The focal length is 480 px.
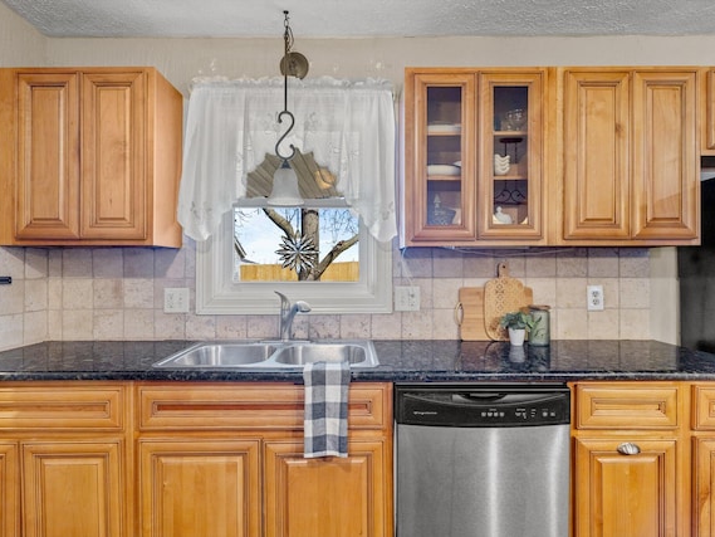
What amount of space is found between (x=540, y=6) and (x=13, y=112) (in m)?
2.28

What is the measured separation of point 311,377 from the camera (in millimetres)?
1621

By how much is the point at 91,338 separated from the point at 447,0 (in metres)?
2.24

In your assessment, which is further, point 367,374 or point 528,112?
point 528,112

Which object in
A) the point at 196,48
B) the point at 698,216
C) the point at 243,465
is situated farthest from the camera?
the point at 196,48

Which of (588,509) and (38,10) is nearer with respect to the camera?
(588,509)

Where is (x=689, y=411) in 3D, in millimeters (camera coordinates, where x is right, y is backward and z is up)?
(1161, -1680, -501)

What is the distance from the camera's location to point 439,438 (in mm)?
1616

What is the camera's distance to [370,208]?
7.09ft

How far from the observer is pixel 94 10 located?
6.84 ft

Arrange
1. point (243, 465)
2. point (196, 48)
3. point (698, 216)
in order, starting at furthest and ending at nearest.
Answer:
point (196, 48) > point (698, 216) > point (243, 465)

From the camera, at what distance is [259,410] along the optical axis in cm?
167

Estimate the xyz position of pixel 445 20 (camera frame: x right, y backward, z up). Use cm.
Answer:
(40, -218, 113)

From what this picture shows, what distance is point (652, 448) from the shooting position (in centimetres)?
167

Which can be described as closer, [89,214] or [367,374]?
[367,374]

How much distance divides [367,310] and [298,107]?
3.29 feet

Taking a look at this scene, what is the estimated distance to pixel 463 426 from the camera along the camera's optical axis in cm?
162

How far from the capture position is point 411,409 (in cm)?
164

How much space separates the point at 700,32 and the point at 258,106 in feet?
6.98

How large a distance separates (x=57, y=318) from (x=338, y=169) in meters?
1.54

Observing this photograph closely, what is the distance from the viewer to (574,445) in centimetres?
168

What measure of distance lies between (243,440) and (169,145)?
1344 millimetres

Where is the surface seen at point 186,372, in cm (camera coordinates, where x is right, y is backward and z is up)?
(-60, -166, -36)
